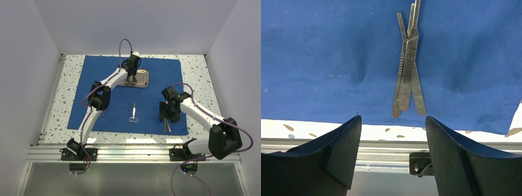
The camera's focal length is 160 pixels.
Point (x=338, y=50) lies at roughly 15.4 cm from the camera.
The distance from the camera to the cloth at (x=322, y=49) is 15.4 cm.
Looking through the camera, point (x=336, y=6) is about 12.8 cm away.
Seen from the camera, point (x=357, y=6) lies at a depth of 12.7 cm.
